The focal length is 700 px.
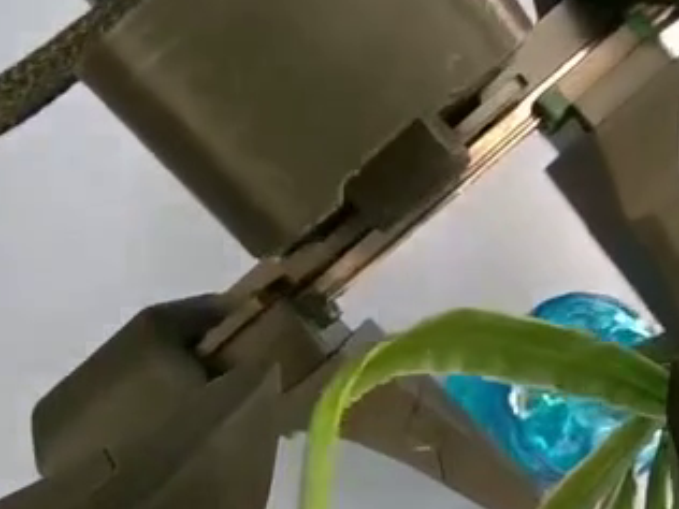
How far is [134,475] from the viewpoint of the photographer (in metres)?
0.071

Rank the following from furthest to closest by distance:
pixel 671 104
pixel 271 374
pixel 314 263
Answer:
pixel 314 263 > pixel 671 104 > pixel 271 374

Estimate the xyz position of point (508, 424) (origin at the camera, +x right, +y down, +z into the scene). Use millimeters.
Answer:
(56, 56, 225)

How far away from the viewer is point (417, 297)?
31.2cm

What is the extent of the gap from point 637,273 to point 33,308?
23.8 centimetres

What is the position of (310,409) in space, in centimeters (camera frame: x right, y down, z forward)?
(-0.6, 3.2, 14.5)

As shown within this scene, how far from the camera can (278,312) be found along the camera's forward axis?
148mm

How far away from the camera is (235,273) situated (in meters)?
0.307

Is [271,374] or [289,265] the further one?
[289,265]

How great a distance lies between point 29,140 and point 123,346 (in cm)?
20.9

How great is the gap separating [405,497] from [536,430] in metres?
0.081

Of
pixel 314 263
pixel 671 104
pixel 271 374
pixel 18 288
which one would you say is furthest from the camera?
pixel 18 288

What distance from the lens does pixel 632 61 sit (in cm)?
12.7

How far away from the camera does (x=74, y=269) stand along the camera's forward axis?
0.300m

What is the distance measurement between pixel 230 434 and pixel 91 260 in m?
0.235

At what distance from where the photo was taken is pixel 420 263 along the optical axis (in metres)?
0.319

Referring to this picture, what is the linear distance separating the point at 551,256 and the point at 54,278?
0.218 meters

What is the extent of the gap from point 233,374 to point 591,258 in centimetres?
27.0

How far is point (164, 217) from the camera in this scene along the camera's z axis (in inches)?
12.33

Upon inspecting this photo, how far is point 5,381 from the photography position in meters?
0.280

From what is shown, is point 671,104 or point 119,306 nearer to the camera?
point 671,104

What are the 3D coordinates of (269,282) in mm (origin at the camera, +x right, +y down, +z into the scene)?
(-14, 6, 151)

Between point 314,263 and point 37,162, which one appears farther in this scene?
point 37,162
